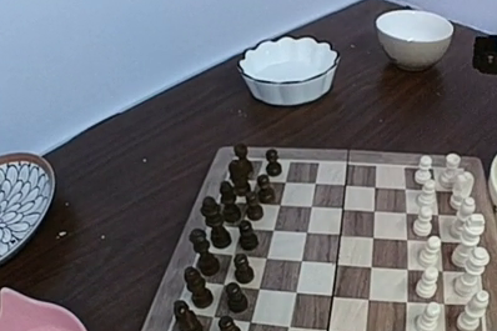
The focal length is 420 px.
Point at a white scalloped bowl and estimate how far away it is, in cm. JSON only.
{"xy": [285, 65], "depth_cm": 62.0}
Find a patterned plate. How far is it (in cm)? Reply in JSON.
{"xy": [15, 181], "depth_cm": 49.7}
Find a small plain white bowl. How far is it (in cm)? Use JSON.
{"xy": [405, 46], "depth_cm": 54.3}
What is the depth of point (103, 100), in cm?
61.7
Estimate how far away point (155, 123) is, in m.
0.57
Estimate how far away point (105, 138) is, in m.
0.57
